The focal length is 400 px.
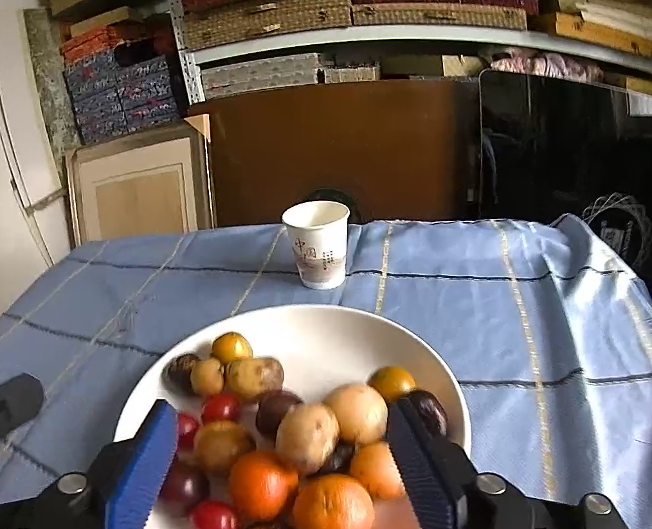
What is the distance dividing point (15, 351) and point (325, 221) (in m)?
0.435

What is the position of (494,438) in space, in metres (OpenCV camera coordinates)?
(0.134, 0.129, 0.264)

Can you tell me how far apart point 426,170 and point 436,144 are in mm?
90

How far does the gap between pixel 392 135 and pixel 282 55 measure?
455 mm

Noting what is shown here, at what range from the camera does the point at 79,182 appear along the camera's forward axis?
1.339m

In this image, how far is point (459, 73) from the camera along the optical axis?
111.0 cm

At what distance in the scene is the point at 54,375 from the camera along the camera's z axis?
1.161 ft

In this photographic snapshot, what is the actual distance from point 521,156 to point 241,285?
3.089 ft

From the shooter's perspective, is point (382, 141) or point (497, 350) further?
point (382, 141)

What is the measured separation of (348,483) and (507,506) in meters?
0.157

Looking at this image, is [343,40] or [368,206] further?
[368,206]

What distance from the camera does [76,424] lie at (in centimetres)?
29.5

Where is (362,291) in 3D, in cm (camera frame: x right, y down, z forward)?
(4.2, 3.0, 44.6)

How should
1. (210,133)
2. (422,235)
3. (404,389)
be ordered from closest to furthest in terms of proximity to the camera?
(404,389) < (422,235) < (210,133)

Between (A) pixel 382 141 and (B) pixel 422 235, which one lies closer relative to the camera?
(B) pixel 422 235

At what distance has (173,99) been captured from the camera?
1305 mm

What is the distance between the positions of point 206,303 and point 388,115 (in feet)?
3.021

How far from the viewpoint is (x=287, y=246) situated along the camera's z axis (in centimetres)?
54.5

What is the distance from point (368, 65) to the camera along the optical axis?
1.177 m

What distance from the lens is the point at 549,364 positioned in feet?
1.044

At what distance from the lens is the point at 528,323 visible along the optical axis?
371 mm

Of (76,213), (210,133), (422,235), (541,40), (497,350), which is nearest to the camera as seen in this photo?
(497,350)

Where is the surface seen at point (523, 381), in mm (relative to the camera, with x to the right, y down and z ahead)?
(177, 98, 309)
